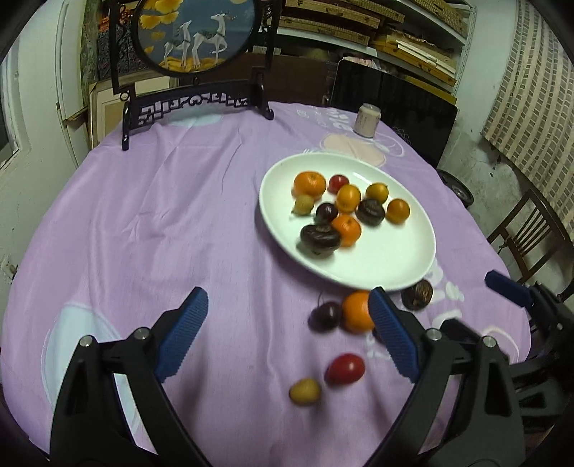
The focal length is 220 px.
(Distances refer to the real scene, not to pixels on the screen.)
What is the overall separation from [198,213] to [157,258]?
0.080 m

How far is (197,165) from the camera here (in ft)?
1.111

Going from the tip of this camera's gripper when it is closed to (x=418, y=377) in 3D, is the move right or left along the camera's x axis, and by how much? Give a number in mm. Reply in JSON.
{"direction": "right", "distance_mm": 45}

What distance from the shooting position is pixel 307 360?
0.562ft

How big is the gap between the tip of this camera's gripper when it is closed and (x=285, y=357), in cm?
8.8

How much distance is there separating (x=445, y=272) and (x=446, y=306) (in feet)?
0.199

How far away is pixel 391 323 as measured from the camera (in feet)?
0.270

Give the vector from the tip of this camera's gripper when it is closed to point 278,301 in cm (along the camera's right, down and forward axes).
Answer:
(-0.8, 3.7, 7.7)

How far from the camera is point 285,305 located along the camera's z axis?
0.676 ft

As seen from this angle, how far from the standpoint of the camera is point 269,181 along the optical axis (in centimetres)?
28.6

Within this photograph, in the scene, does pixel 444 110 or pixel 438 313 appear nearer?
pixel 438 313

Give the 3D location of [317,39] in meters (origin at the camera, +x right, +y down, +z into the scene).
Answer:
(0.169, -1.041, 0.882)

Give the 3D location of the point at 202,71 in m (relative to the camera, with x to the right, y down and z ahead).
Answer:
(-0.202, -0.371, 0.399)

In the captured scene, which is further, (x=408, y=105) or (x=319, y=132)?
(x=408, y=105)

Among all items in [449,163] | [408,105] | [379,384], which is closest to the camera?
[379,384]

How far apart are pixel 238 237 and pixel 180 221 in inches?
3.08

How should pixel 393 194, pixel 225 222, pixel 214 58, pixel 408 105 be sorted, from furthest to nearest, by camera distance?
pixel 408 105 → pixel 214 58 → pixel 393 194 → pixel 225 222

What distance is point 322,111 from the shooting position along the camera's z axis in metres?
0.646

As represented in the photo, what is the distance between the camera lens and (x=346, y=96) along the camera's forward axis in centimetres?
105.8

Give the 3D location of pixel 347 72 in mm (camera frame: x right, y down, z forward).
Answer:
(327, -846, 951)

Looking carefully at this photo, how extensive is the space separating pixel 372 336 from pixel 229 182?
0.915ft

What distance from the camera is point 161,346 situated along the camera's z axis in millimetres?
64

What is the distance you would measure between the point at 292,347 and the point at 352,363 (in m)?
0.055

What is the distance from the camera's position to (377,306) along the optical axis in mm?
101

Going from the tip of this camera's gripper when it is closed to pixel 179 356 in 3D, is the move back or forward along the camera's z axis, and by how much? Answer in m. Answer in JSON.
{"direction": "back", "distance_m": 0.058}

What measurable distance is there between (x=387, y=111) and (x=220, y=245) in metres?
1.333
